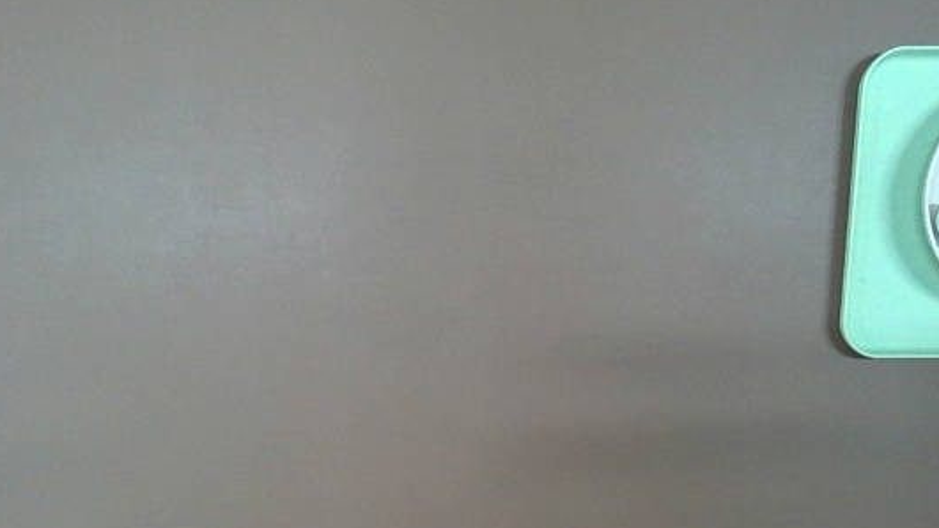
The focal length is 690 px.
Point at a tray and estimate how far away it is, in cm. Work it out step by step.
Pixel: (890, 213)
Opposite edges: (919, 46), (919, 357)
Apparent size = 357 - 46 = 311 px
Actual size ~ 26.9 cm
Depth = focal length * actual size / apparent size = 690 * 26.9 / 311 = 59.7 cm
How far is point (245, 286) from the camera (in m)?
0.616
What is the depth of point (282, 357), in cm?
62.5
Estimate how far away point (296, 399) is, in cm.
63.0
